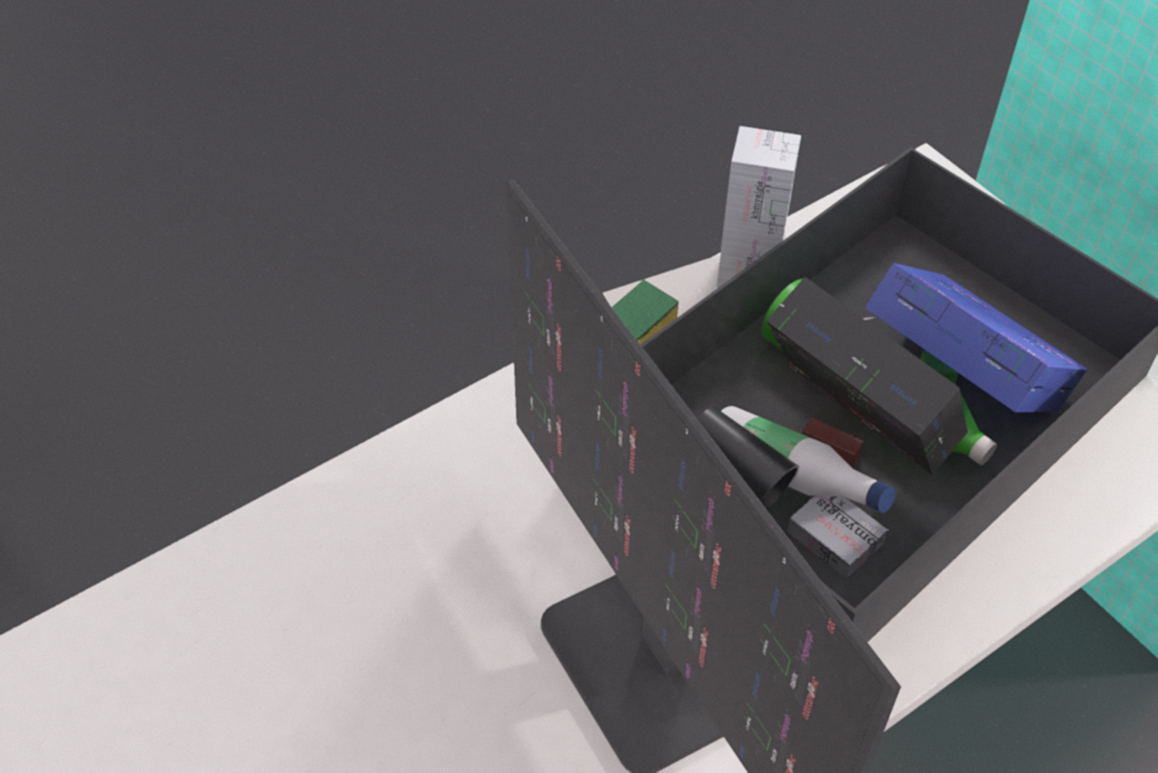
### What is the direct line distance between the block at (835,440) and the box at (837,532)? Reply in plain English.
0.13 m or so.

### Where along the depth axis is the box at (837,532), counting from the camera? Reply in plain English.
It's about 1.59 m away.

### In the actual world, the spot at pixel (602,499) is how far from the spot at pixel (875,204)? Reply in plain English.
0.68 m

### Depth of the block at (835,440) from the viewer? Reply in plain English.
Its depth is about 1.67 m.

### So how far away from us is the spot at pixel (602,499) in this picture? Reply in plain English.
Estimated at 1.44 m.

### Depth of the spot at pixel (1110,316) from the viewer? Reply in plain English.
Around 1.77 m.

